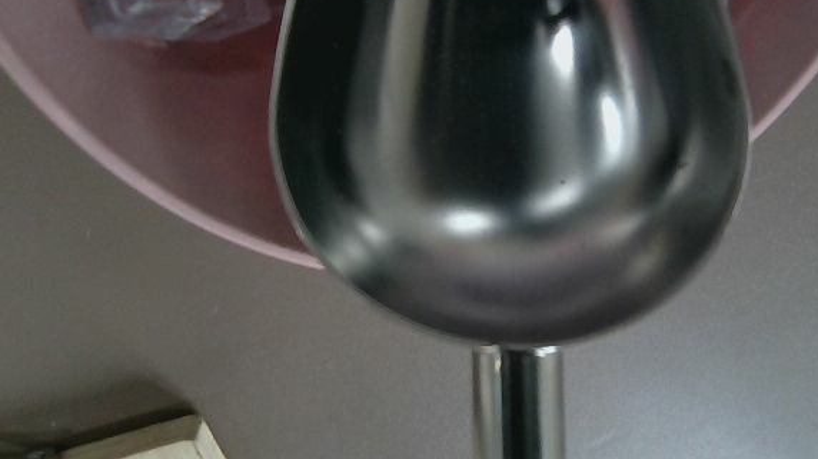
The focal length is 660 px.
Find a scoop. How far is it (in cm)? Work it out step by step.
Location: (509, 136)
Opposite edges: (289, 208), (731, 208)
Apparent size = 731 - 289 = 442 px
Physical size ~ 8.8 cm
Distance from the camera = focal length * physical size / apparent size = 660 * 8.8 / 442 = 13.1 cm
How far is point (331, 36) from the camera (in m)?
0.133
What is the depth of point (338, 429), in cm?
30.5
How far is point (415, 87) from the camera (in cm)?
13.7
